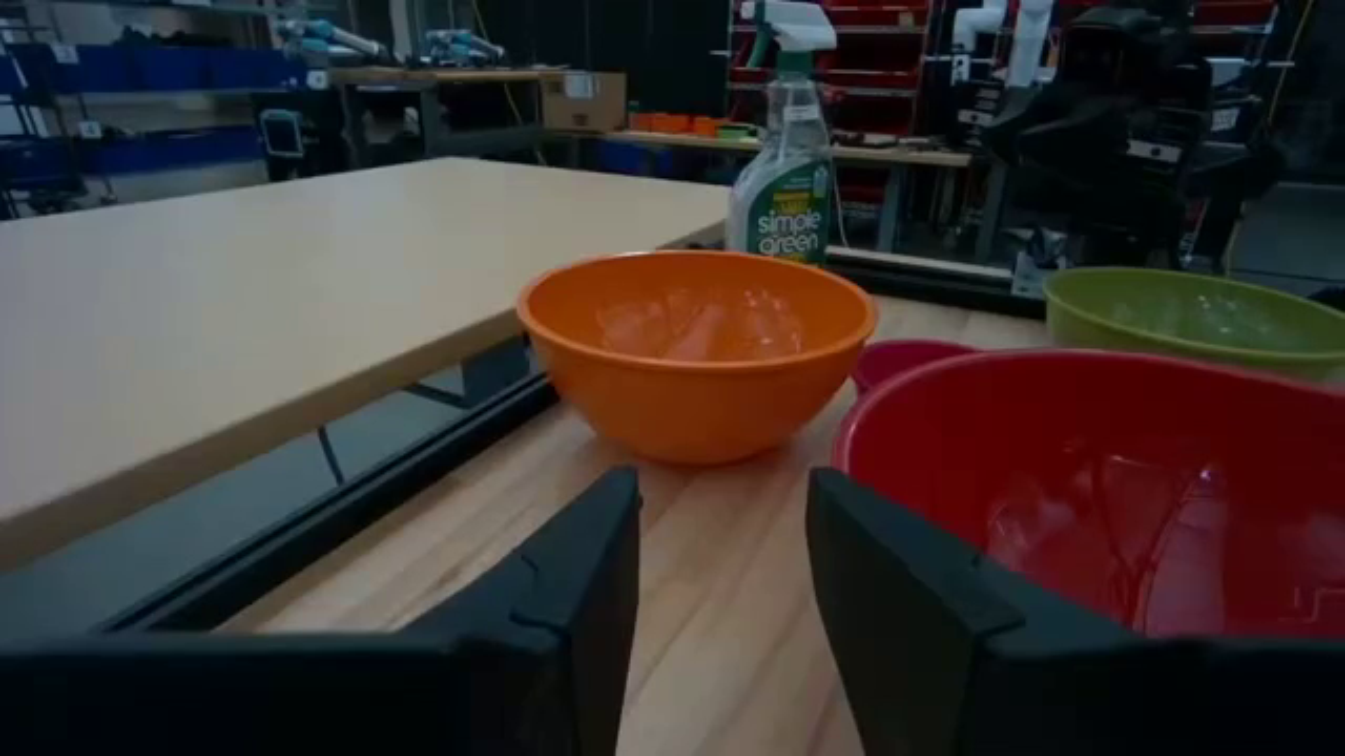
[request] If the gripper fingers can only open to 0.2 m, is the orange bowl at (698, 345) too wide to fit between them?
[reply] No
[request] Which way across the photo must the orange bowl at (698, 345) be dragged so that it reaches the green bowl at (1192, 316)? Answer right or left.
[reply] Right
